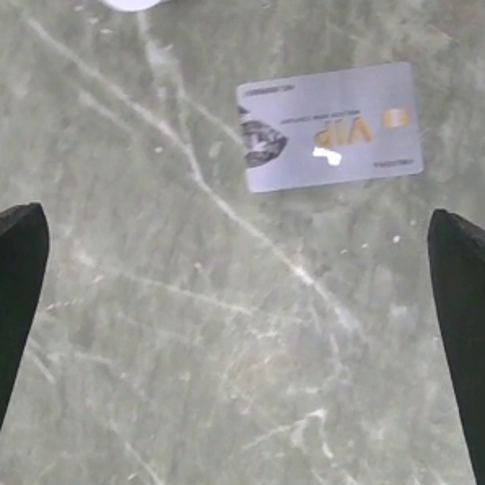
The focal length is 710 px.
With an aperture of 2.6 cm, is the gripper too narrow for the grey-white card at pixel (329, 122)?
Yes
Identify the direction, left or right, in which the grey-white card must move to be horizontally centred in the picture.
Left
